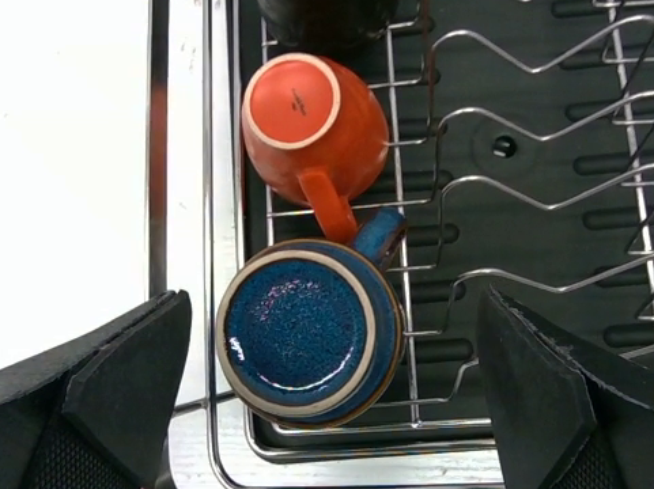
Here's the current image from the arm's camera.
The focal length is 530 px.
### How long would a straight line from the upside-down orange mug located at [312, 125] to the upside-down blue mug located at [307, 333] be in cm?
Approx. 8.1 cm.

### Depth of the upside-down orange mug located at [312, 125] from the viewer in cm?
Approx. 20.0 cm.

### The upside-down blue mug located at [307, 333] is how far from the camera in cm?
Approx. 16.1 cm.

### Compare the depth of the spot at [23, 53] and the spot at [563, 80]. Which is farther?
The spot at [23, 53].

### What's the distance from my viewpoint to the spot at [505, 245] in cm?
Approx. 26.1 cm.

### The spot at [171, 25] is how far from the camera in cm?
Approx. 34.4 cm.

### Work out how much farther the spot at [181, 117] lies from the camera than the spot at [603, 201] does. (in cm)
Approx. 7.6 cm.

